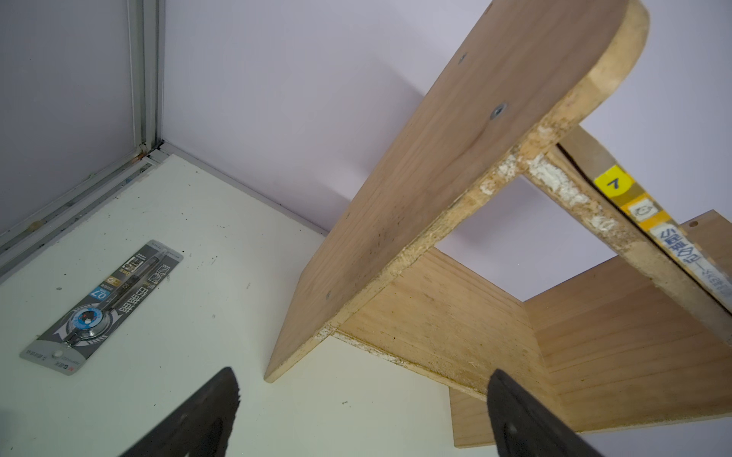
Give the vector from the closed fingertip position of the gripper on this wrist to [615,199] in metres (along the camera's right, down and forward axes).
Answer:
(0.127, -0.067, 0.034)

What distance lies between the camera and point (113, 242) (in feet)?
1.272

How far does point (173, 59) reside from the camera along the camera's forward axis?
446 millimetres

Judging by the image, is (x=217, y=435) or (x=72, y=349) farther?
(x=72, y=349)

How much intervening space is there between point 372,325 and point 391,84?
365 mm

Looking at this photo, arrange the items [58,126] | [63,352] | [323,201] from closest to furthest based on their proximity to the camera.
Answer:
[63,352] < [58,126] < [323,201]

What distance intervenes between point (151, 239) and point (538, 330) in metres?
0.687

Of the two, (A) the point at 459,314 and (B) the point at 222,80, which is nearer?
(A) the point at 459,314

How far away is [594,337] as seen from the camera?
1.278 feet

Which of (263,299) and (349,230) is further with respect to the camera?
(263,299)

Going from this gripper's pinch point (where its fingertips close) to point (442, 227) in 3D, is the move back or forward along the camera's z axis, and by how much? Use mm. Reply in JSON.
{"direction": "forward", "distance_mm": 62}

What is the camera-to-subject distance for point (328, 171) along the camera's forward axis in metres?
0.544

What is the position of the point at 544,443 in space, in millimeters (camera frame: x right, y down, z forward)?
(47, 50, 66)

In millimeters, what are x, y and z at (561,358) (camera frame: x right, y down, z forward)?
(324, 190, 418)

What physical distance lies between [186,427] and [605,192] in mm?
190

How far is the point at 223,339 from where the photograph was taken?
39.1 cm

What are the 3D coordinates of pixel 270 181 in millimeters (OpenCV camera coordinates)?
(-208, -112, 576)

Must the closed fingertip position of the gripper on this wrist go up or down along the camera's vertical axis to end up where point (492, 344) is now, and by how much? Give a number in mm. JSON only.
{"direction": "down", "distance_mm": 106}

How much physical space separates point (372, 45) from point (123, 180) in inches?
19.12

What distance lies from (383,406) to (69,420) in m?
0.416

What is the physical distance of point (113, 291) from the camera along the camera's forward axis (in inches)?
13.81

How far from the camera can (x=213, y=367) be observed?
1.199 feet

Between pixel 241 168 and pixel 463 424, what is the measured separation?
0.680 m

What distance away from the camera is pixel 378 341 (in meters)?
0.279

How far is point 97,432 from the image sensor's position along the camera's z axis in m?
0.279

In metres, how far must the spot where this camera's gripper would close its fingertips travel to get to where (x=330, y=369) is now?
0.403

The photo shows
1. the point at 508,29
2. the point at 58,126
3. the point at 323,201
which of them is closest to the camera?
the point at 508,29
